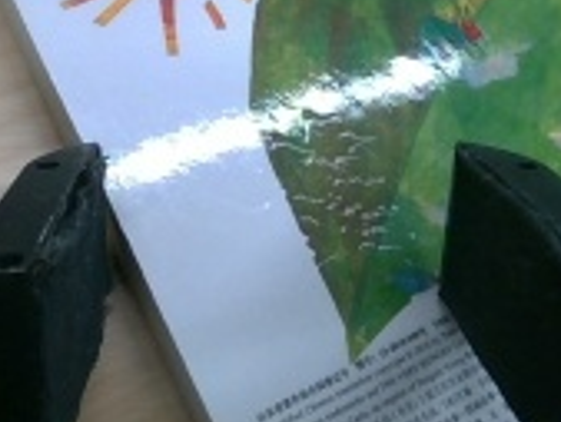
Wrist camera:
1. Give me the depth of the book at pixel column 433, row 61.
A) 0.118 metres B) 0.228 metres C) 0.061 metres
A
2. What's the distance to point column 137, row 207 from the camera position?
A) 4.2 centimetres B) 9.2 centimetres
B
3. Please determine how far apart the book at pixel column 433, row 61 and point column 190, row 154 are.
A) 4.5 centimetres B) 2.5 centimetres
A
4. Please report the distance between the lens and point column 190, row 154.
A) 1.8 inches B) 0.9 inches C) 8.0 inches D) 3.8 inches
D
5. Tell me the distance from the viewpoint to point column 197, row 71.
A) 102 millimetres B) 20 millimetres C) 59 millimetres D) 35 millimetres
A
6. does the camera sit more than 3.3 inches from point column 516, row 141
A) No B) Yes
B
